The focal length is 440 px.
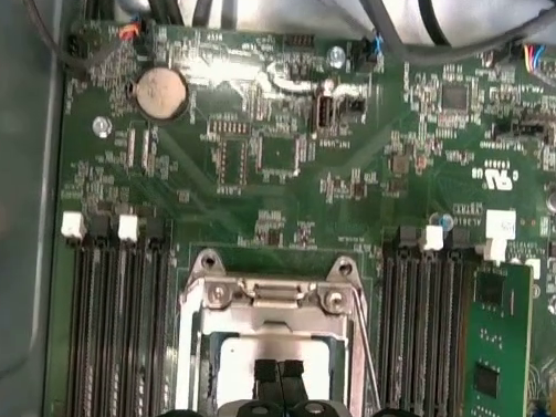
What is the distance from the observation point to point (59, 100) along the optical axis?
0.171 metres

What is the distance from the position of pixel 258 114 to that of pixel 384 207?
0.213ft

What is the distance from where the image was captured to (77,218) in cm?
15.5

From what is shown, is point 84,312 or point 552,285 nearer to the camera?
point 84,312

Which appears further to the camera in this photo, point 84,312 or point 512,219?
point 512,219

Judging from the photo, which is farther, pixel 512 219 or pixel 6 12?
pixel 512 219

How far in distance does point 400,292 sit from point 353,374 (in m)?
0.038

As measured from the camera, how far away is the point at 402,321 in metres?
0.182

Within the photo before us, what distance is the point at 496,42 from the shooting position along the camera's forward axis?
18.2cm

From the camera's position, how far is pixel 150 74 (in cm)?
17.1

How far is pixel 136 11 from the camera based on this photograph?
193 millimetres

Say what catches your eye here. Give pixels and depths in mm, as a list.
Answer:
- chip (237,354): 167 mm
- round coin battery (160,92): 171 mm
- cover (269,295): 173 mm

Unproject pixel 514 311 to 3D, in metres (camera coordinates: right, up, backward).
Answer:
(0.084, -0.036, -0.158)

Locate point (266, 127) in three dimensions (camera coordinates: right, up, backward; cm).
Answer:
(-0.5, 3.3, -18.1)

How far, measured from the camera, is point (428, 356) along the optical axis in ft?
0.598

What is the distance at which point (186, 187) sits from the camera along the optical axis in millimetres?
177

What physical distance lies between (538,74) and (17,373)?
22.6 cm

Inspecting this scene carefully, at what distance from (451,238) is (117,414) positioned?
14.7 centimetres
